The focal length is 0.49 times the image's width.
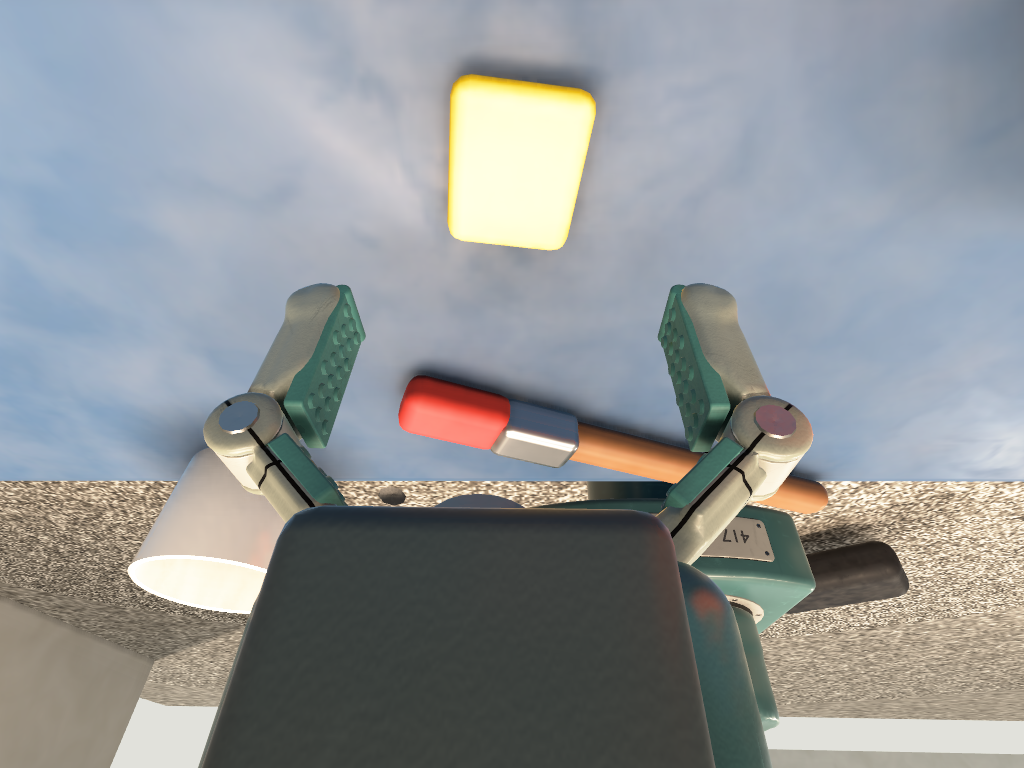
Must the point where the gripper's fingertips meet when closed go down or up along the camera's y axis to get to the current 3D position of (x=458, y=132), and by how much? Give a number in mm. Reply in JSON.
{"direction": "up", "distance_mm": 52}

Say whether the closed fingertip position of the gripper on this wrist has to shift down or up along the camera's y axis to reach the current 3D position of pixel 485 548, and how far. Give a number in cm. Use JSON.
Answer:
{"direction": "down", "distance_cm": 3.0}

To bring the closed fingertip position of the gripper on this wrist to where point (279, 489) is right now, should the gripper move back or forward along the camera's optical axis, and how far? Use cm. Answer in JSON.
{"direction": "back", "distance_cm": 3.6}

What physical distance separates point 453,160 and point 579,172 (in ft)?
0.121

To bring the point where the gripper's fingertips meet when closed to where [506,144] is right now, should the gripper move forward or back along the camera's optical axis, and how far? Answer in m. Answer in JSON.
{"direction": "forward", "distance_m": 0.025}

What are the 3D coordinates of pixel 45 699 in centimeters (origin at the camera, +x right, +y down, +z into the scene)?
(-316.7, 214.2, 350.5)

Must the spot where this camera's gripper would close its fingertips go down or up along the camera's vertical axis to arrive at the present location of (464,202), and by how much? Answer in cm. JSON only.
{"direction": "up", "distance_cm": 3.8}

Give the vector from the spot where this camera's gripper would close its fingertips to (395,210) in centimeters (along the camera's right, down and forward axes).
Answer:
(-3.8, -4.1, 5.3)

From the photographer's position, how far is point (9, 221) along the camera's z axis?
0.585ft

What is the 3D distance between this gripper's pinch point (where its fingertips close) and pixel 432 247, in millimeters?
77

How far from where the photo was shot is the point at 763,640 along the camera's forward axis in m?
3.658

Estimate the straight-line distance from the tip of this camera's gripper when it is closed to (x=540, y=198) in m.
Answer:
0.054

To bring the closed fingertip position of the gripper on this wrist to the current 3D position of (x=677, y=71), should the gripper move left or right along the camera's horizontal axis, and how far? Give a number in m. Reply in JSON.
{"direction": "right", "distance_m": 0.045}

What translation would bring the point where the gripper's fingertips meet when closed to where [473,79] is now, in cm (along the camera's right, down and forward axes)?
(-1.0, -6.2, 1.6)

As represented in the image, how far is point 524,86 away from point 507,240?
0.045m

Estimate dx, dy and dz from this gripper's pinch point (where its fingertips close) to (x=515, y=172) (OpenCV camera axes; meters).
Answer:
(0.001, -0.044, 0.031)

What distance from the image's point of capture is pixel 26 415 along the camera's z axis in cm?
26.7

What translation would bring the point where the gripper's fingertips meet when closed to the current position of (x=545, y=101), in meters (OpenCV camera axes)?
(0.009, -0.057, 0.017)

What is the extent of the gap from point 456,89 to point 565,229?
5.2 cm

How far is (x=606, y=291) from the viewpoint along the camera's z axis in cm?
19.7
